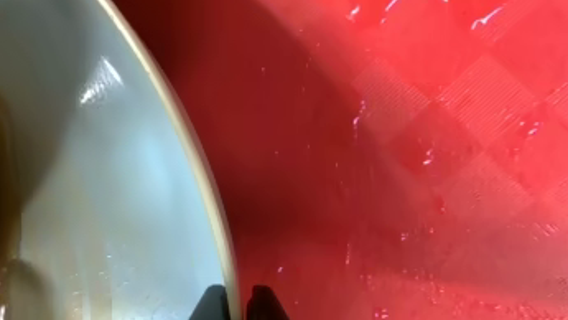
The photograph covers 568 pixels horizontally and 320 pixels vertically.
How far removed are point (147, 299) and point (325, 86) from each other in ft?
0.179

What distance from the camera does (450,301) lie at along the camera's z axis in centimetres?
10.6

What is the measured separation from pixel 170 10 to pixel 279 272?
0.187 ft

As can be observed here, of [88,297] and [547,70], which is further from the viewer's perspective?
[88,297]

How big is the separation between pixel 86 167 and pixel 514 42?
82 mm

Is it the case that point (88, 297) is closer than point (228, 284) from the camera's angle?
No

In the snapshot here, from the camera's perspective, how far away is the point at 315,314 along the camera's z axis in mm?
112

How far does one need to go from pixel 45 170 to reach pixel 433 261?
79 mm

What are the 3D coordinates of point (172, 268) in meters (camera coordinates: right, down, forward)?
(-0.022, 0.021, 0.103)

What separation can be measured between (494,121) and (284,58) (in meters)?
0.038

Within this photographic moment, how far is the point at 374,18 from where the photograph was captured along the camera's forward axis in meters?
0.094

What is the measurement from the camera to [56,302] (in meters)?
0.113

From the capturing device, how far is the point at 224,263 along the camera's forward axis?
0.091 meters

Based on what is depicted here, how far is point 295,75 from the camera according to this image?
100 mm

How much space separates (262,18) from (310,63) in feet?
0.040

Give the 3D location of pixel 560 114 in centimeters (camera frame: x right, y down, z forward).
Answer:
(4.6, -0.8, 9.2)

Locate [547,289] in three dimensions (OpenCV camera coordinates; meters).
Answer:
(0.047, 0.023, 0.102)

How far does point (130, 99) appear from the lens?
98mm

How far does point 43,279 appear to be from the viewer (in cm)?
11.2

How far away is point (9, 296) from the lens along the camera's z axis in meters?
0.115
